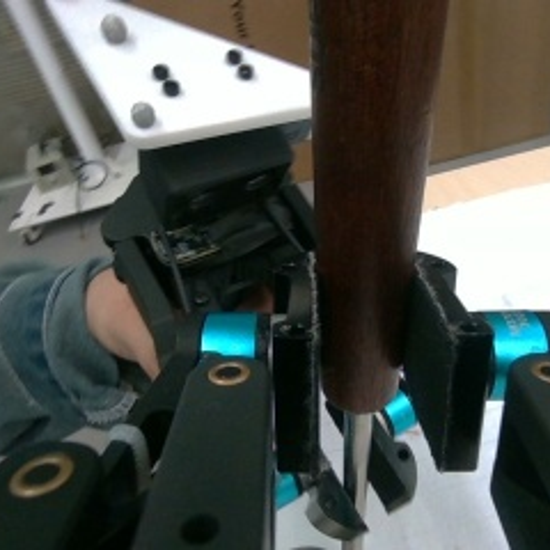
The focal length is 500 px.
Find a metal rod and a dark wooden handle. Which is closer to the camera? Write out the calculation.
Metal rod: pixel (358, 429), depth ≈ 13.2 cm
Dark wooden handle: pixel (379, 37), depth ≈ 6.6 cm
Compare the depths: 6.6 < 13.2
Answer: dark wooden handle
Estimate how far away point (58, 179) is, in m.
2.199
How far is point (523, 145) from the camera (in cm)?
193.6
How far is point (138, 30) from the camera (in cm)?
14.1
